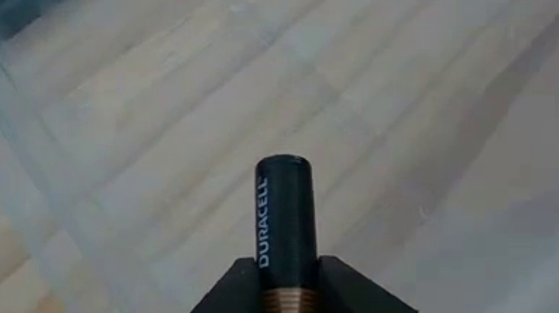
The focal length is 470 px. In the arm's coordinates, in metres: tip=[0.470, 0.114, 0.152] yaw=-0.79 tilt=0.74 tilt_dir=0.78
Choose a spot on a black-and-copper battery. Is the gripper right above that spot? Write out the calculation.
Black-and-copper battery: at (285, 248)
Spot straight below the gripper: (277, 281)
Error right in the image ≈ 0.002 m
Error up in the image ≈ 0.005 m
Image right, in the arm's axes = (cos(yaw), sin(yaw)) = (cos(-0.79), sin(-0.79)) = (0.704, -0.710)
Image up, in the arm's axes = (-sin(yaw), cos(yaw)) = (0.710, 0.704)
Move = error right × image right + error up × image up = 0.002 × (0.704, -0.710) + 0.005 × (0.710, 0.704) = (0.005, 0.002) m
Target = tip + move = (0.470, 0.114) + (0.005, 0.002) = (0.475, 0.116) m
Length of the move = √(0.005² + 0.002²) = 0.005 m
Lined up (within 0.02 m)? 0.005 < 0.02, so yes
